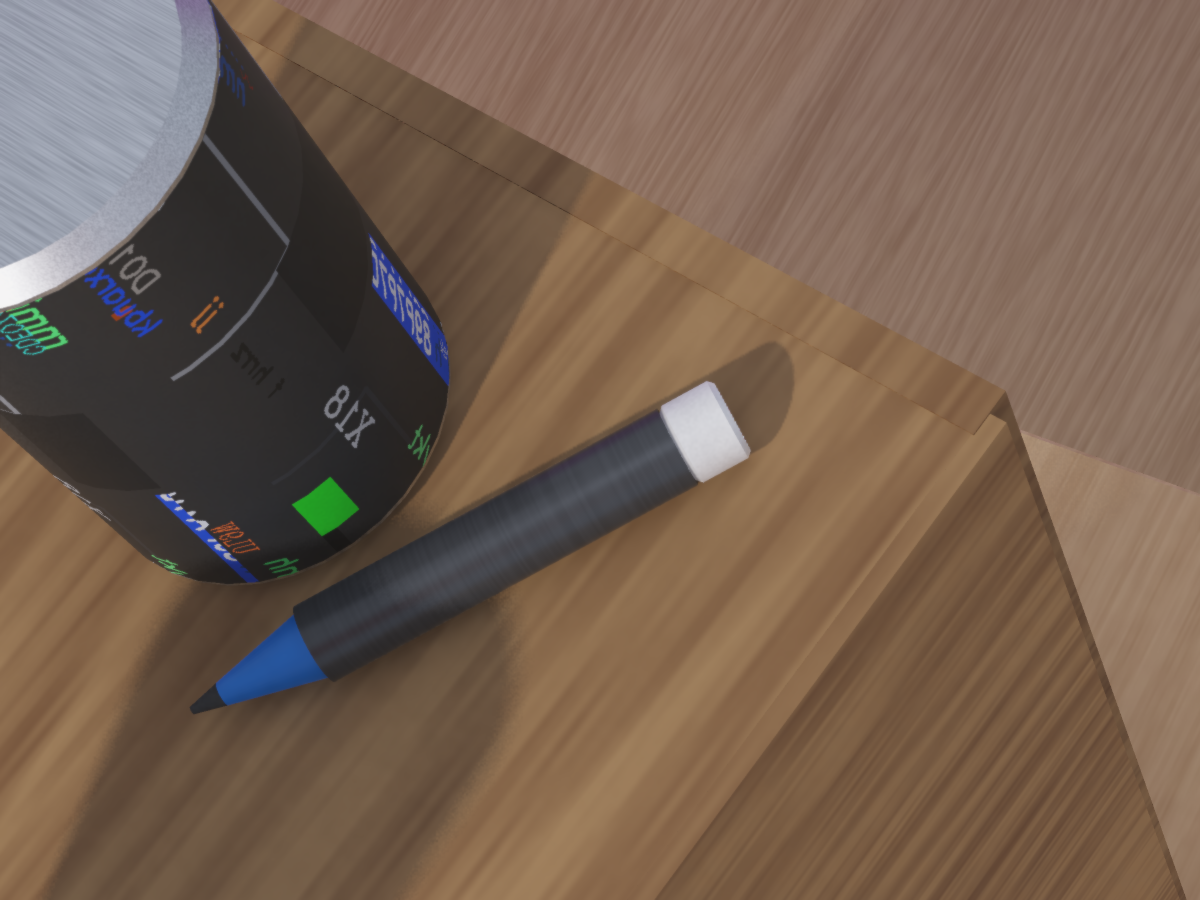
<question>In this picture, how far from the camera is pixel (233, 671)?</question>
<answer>About 44.6 centimetres.</answer>
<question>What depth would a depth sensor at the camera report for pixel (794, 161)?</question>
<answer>Depth: 203.2 centimetres.</answer>
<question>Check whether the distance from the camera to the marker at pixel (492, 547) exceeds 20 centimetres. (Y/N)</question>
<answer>Y.</answer>
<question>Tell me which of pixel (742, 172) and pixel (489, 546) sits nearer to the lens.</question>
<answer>The closer one is pixel (489, 546).</answer>
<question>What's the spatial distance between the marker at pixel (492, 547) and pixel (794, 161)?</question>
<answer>Straight line: 162.5 centimetres.</answer>
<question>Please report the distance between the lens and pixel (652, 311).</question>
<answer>That's 46.6 centimetres.</answer>
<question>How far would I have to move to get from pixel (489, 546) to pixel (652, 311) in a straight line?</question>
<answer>Roughly 6.0 centimetres in a straight line.</answer>
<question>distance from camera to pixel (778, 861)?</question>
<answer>Somewhere near 44.7 centimetres.</answer>
